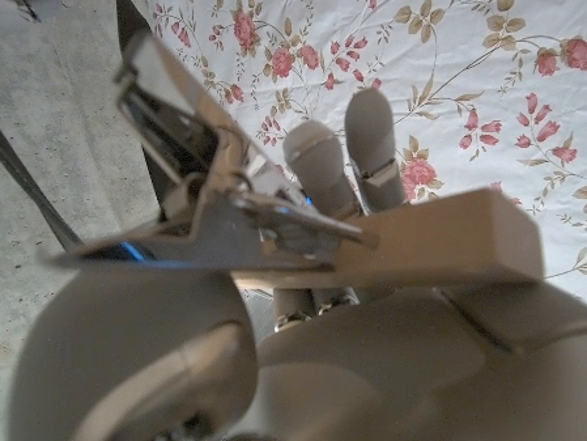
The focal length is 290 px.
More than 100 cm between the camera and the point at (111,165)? no
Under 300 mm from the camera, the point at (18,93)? no
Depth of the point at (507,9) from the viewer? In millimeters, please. 393 mm
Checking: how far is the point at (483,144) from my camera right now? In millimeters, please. 460 mm
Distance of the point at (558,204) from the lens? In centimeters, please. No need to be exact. 43 cm
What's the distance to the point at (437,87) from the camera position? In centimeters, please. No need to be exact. 47 cm
